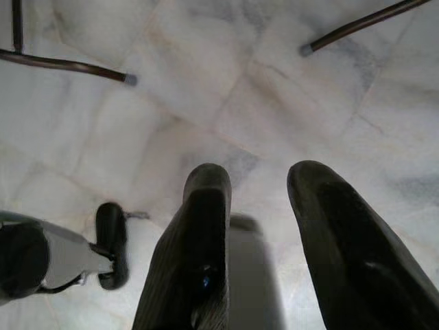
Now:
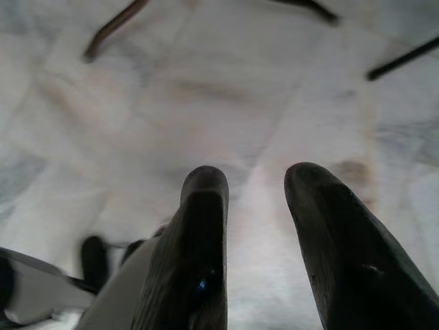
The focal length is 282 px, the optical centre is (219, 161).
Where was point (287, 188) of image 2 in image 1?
on the gripper
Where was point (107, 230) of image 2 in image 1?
hidden
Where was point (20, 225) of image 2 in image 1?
out of view
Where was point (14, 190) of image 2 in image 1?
out of view
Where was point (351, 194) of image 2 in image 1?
on the gripper
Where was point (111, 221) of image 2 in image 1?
hidden
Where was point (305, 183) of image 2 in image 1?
on the gripper
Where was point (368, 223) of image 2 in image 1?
on the gripper
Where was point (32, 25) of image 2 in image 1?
out of view
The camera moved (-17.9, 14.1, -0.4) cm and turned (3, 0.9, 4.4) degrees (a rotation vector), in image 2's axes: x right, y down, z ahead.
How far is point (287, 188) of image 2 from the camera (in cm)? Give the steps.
Same point in image 1: it moves with the camera, so can't triangulate
Estimated depth ≈ 10.0 cm
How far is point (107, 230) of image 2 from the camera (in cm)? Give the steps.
Same point in image 1: hidden, so can't triangulate
Estimated depth ≈ 61.8 cm
